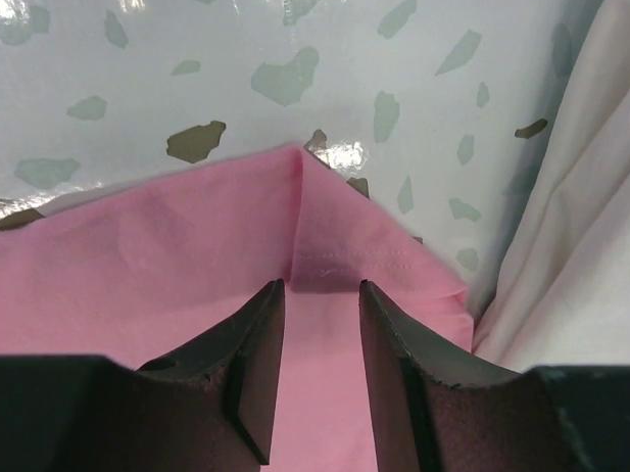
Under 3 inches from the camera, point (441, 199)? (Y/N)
N.

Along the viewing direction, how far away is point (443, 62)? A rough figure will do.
5 inches.

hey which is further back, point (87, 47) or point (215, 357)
Point (87, 47).

